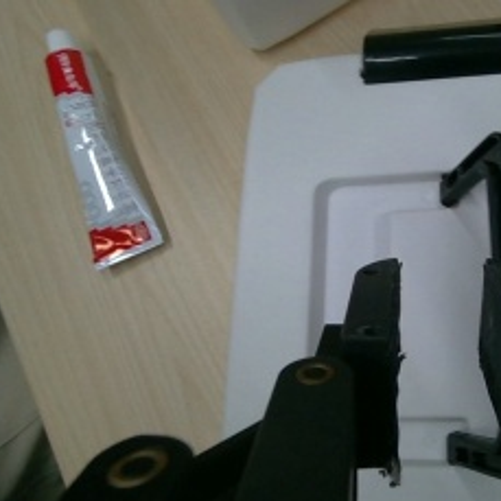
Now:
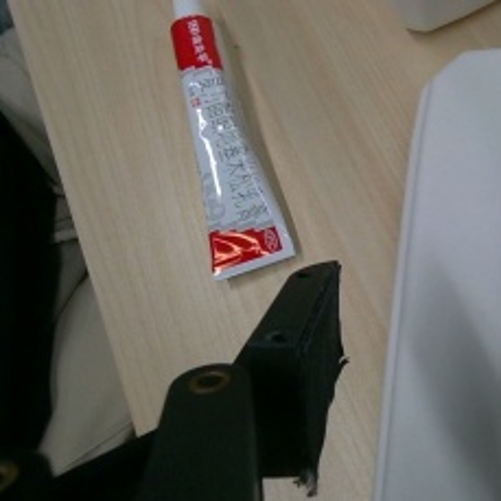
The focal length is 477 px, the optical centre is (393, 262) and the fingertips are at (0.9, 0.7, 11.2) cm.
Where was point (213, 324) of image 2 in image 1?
[99, 308]
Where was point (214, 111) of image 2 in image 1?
[86, 129]
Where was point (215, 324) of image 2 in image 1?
[100, 307]
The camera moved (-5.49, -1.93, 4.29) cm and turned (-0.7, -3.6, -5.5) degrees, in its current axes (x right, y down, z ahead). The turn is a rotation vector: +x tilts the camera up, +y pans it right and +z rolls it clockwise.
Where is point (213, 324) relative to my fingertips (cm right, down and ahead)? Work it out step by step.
Match in image 1: (99, 308)
Lens distortion: small
Without the rotation = (99, 308) rotated by (0.7, 3.6, 5.5) degrees = (136, 275)
Disparity in x = 136 - 213 = -77 px
Pixels from centre = 136 - 393 = -257 px
Depth = (focal length * move right - pixels from centre * move ahead) / disparity = (477 * (-5.49) - (-257) * 4.29) / (-77) = (-2618.73 - (-1102.53)) / (-77) = -1516.2 / (-77) = 19.7 cm
Right of the camera = (x - centre x) * depth / focal length = (213 - 393) * 19.7 / 477 = -7.4 cm
Down from the camera = (y - centre y) * depth / focal length = (324 - 262) * 19.7 / 477 = 2.6 cm
Offset = (right, down, depth) - fingertips = (-7.4, 2.6, 19.7) - (0.9, 0.7, 11.2) = (-8.3, 1.9, 8.5) cm
Would closing now pinch that exact spot? no
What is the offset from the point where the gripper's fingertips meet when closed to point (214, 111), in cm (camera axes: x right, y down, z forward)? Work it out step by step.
Match in image 1: (86, 129)
Lens distortion: small
Without the rotation = (86, 129) rotated by (0.7, 3.6, 5.5) degrees = (139, 101)
Disparity in x = 139 - 214 = -75 px
Pixels from centre = 139 - 393 = -254 px
Depth = (focal length * move right - pixels from centre * move ahead) / disparity = (477 * (-5.49) - (-254) * 4.29) / (-75) = (-2618.73 - (-1089.66)) / (-75) = -1529.07 / (-75) = 20.4 cm
Right of the camera = (x - centre x) * depth / focal length = (214 - 393) * 20.4 / 477 = -7.7 cm
Down from the camera = (y - centre y) * depth / focal length = (111 - 262) * 20.4 / 477 = -6.5 cm
Offset = (right, down, depth) - fingertips = (-7.7, -6.5, 20.4) - (0.9, 0.7, 11.2) = (-8.6, -7.2, 9.2) cm
Would closing now pinch that exact spot? no
